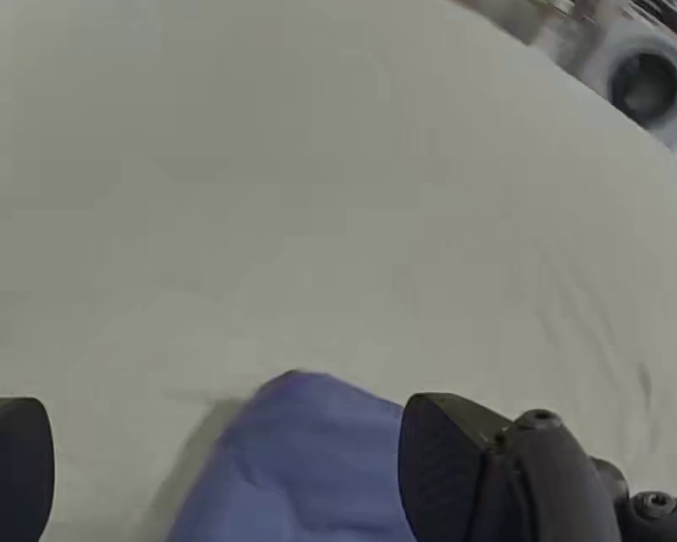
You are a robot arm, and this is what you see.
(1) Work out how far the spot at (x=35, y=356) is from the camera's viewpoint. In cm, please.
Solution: Looking through the camera, the spot at (x=35, y=356) is about 21.9 centimetres away.
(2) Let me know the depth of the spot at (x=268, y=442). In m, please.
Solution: The camera is separated from the spot at (x=268, y=442) by 0.230 metres.
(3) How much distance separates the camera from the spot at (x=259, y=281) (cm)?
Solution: The spot at (x=259, y=281) is at a depth of 30.9 centimetres.
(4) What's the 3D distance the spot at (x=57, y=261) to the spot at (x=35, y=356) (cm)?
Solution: The vector from the spot at (x=57, y=261) to the spot at (x=35, y=356) has a length of 6.6 centimetres.
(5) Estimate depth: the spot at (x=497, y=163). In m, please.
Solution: The spot at (x=497, y=163) appears at a camera distance of 0.515 metres.
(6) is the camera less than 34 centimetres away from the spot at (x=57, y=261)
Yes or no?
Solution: Yes.
